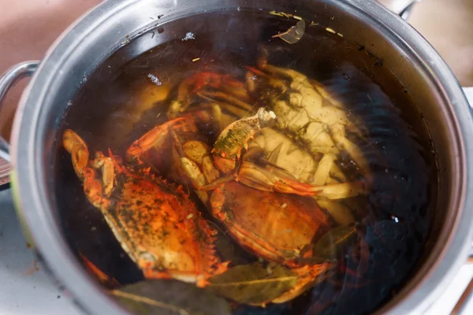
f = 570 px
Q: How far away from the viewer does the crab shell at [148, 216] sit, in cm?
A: It's 40 cm away.
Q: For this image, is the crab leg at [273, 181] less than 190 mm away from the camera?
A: no
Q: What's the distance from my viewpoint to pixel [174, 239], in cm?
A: About 39 cm.
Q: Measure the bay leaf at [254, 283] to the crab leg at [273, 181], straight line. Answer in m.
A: Looks like 0.08 m.
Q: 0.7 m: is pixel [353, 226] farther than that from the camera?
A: no
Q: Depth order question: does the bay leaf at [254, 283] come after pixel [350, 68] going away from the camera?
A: no
